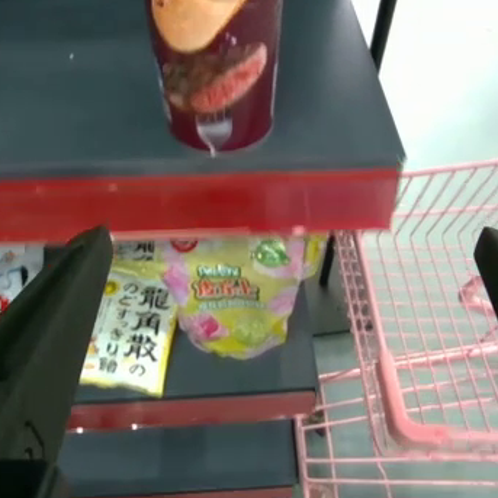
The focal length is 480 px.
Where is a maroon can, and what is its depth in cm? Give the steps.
Pixel: (212, 70)
Edges: (161, 76), (276, 76)
Apparent size = 276 − 161 = 115 px
Actual size ≈ 5.9 cm
Depth = focal length × actual size / apparent size = 480 × 5.9 / 115 = 24.6 cm
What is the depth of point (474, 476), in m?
1.04
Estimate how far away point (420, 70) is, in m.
1.97
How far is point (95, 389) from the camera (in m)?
0.63
